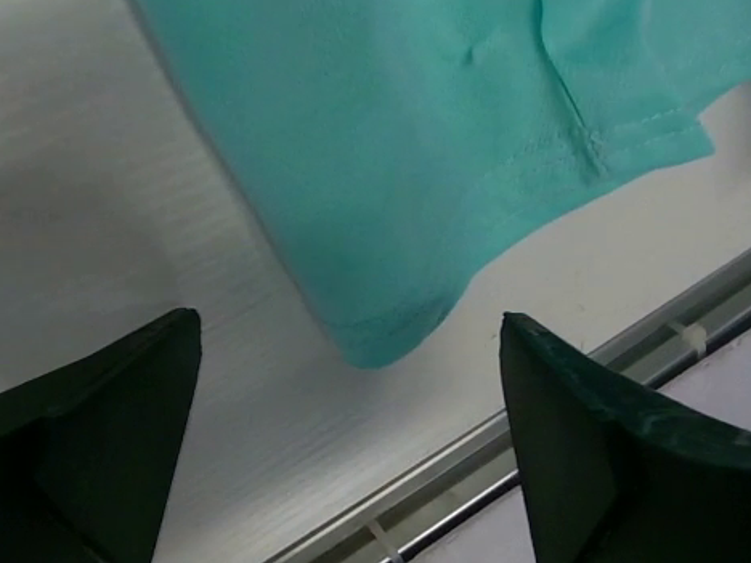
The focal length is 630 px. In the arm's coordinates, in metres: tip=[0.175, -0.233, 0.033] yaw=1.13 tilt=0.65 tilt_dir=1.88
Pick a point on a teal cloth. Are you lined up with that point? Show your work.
Teal cloth: pixel (426, 56)
Where the gripper would land if lowered straight down: (315, 292)
Error right in the image: about 0.029 m
Error up in the image: about 0.057 m
Image right, in the arm's axes = (cos(yaw), sin(yaw)) = (cos(1.13), sin(1.13)) = (0.427, 0.904)
Image up, in the arm's axes = (-sin(yaw), cos(yaw)) = (-0.904, 0.427)
Move = error right * image right + error up * image up = 0.029 * (0.427, 0.904) + 0.057 * (-0.904, 0.427) = (-0.039, 0.051) m
New position = tip + move = (0.175, -0.233) + (-0.039, 0.051) = (0.136, -0.182) m
Distance to move = sqrt((-0.039)^2 + 0.051^2) = 0.064 m
Lined up (within 0.02 m)? 0.064 >= 0.02, so no
